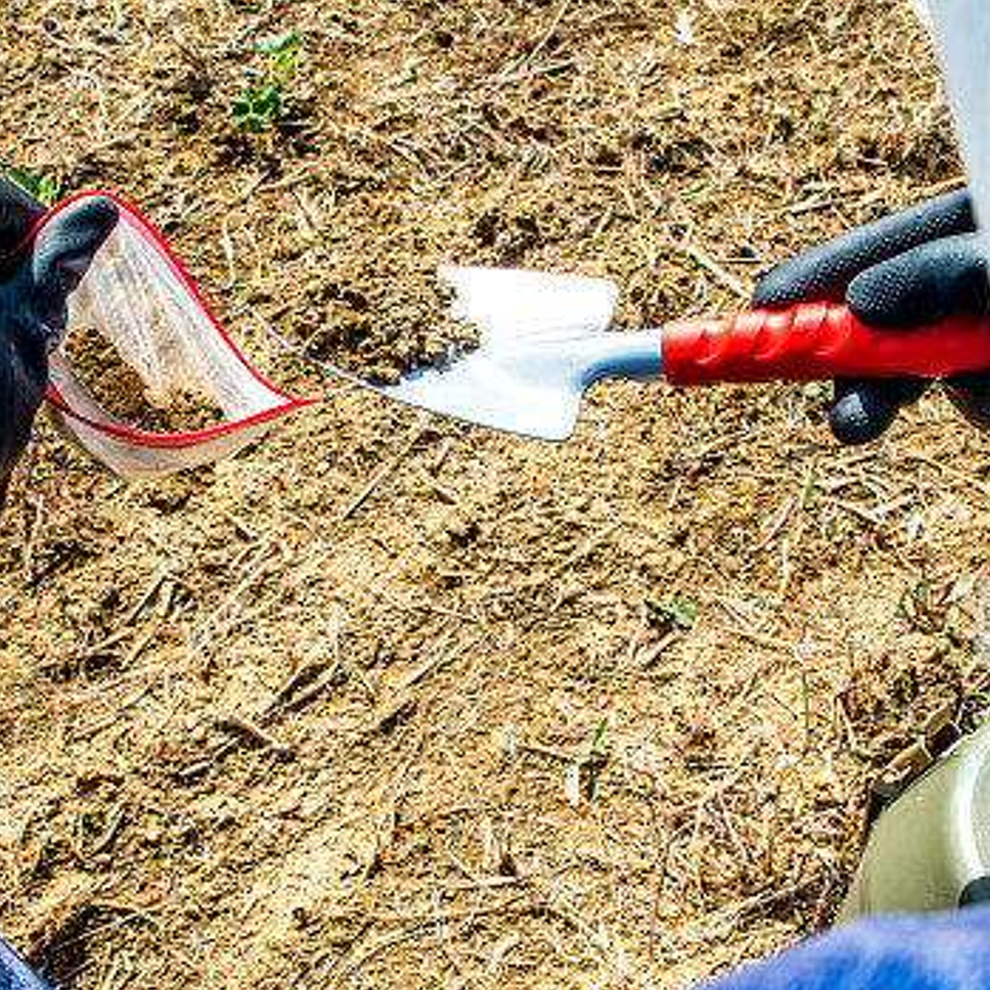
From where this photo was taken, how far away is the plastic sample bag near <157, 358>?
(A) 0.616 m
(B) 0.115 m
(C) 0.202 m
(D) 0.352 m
A

